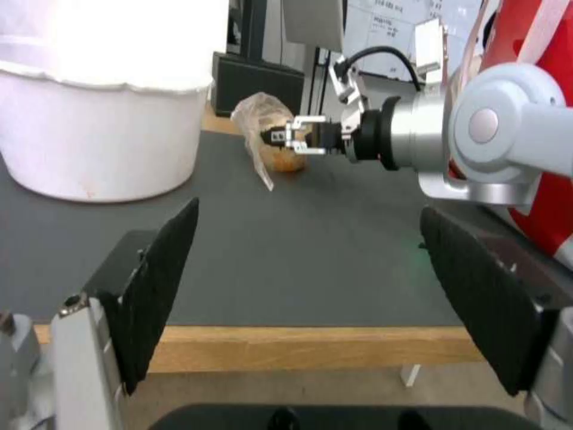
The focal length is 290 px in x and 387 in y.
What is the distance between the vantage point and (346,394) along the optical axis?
1265 millimetres

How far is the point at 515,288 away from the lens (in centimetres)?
7.9

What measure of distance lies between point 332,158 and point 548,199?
0.301 m

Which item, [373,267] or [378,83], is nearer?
[373,267]

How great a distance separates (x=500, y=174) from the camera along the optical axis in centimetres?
27.1

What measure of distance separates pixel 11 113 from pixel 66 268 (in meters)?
0.109

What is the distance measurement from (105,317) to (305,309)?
16.2 centimetres

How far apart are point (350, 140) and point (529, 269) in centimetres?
28.2

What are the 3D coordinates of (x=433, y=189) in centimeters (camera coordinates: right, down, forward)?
(16.3, -2.4, 32.1)

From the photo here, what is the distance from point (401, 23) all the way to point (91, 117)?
3116 millimetres

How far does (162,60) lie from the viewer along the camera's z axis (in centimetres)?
73.6

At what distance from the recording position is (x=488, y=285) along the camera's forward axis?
8.9 centimetres

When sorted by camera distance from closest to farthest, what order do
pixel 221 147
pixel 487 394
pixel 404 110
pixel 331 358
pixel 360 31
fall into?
pixel 331 358, pixel 404 110, pixel 221 147, pixel 487 394, pixel 360 31

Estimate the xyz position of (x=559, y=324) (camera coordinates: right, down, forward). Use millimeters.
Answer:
(68, 20, 71)

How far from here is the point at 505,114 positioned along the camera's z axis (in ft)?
0.820

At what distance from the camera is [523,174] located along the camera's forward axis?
264mm

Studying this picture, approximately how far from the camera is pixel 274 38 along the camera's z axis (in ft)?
8.785

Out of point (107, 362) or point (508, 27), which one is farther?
point (508, 27)

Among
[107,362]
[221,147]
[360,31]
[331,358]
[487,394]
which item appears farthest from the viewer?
[360,31]

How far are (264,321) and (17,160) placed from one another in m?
0.243

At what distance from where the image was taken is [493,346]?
89 millimetres

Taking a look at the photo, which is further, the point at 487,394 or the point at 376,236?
the point at 487,394

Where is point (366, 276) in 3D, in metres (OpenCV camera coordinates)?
(0.074, 0.041, 0.270)
